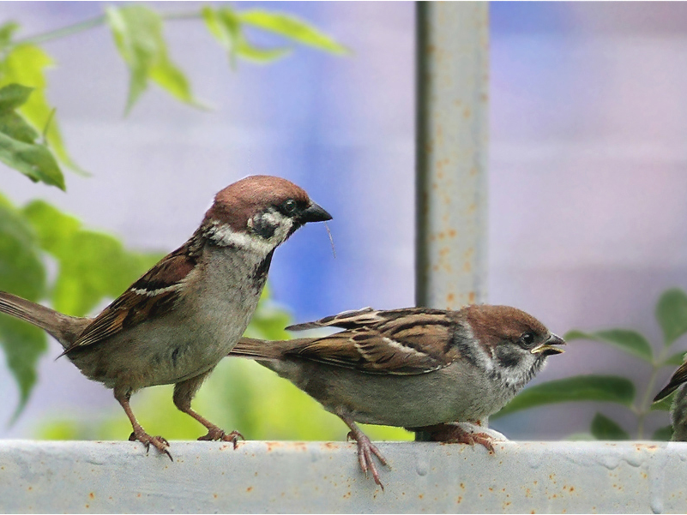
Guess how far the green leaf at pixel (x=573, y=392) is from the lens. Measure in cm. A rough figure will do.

around 58 centimeters

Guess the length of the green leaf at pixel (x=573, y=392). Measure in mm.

around 55 millimeters

